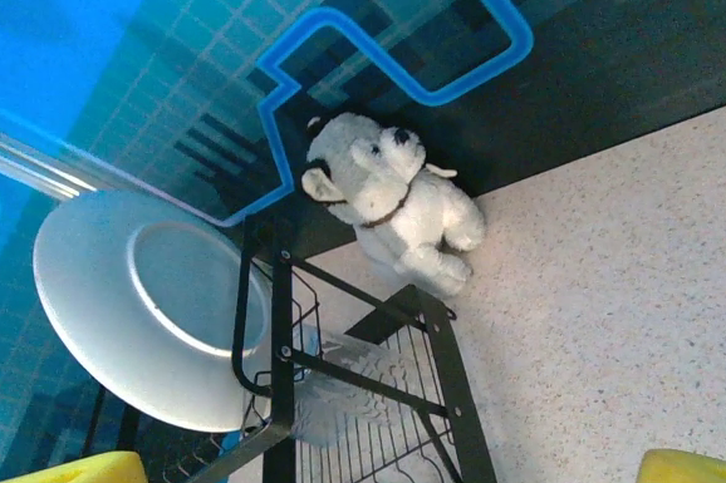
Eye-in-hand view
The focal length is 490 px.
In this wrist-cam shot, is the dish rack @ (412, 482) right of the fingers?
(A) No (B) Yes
B

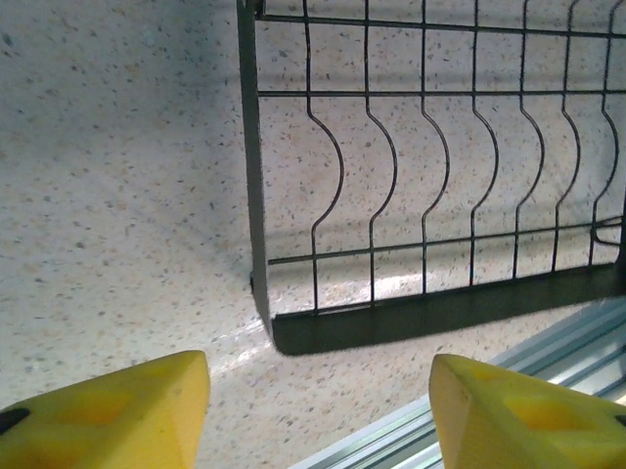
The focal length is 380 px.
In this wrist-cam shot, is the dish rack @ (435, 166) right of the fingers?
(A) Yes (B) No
A

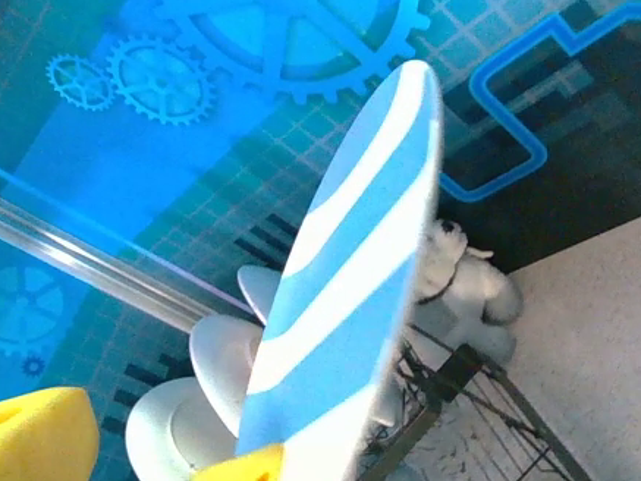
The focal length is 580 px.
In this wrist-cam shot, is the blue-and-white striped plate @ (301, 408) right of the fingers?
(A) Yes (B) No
B

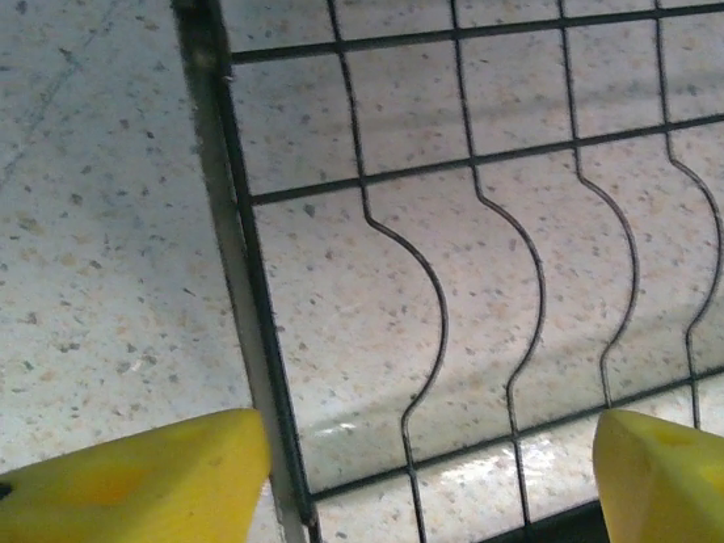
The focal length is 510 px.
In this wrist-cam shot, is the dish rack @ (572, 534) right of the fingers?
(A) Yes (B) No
A

